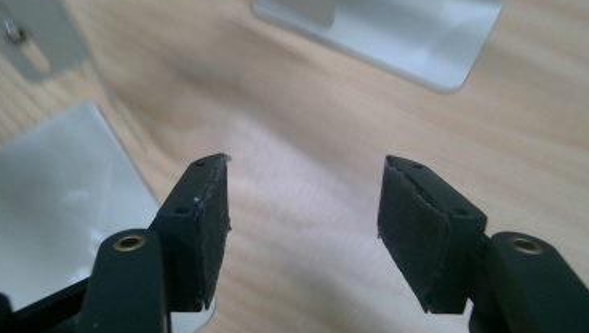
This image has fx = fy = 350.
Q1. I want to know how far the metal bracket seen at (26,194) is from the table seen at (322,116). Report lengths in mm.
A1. I get 151 millimeters.

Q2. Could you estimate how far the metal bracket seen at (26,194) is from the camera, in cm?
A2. The metal bracket seen at (26,194) sits about 16.0 centimeters away.

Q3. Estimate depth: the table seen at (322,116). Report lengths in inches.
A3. It's 7.2 inches away.

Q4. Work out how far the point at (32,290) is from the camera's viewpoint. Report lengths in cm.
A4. Roughly 13.8 centimeters.

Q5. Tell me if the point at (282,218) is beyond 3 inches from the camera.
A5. Yep

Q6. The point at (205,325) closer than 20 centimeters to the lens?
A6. Yep

